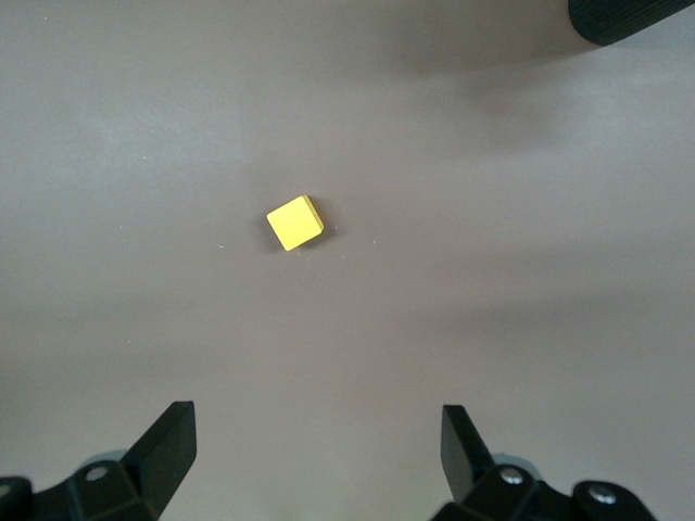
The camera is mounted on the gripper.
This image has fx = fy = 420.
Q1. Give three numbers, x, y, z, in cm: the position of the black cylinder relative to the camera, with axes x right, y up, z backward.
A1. 27.2, 25.7, -44.6

